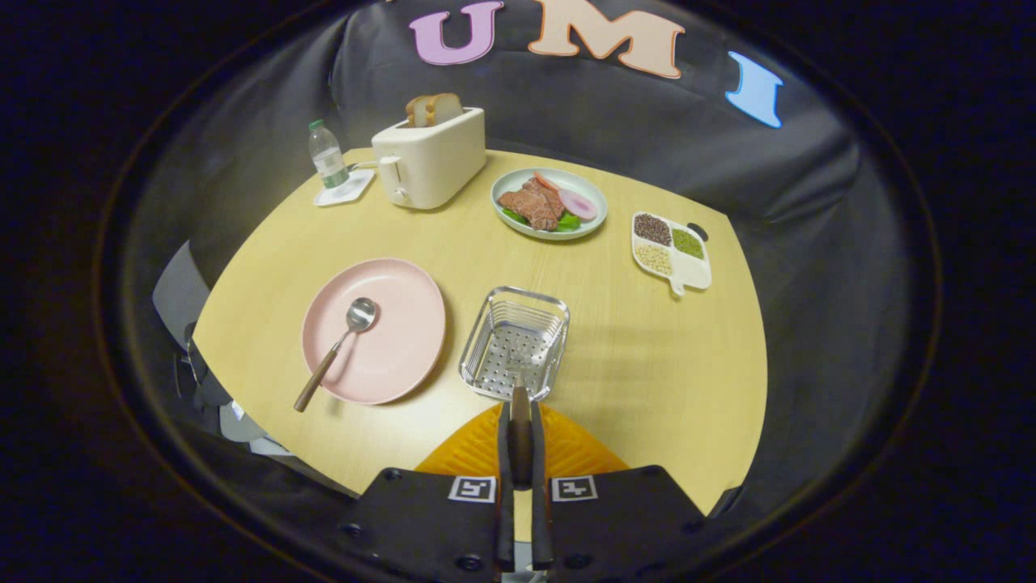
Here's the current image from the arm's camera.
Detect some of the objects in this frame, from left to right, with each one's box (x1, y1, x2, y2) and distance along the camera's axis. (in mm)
1. spoon with wooden handle: [294, 297, 377, 412], 295 mm
2. pink plate: [302, 258, 445, 404], 278 mm
3. white square coaster: [314, 168, 375, 206], 458 mm
4. white toaster: [372, 108, 486, 209], 325 mm
5. brown meat: [498, 189, 557, 231], 380 mm
6. white divided tray: [631, 211, 711, 296], 372 mm

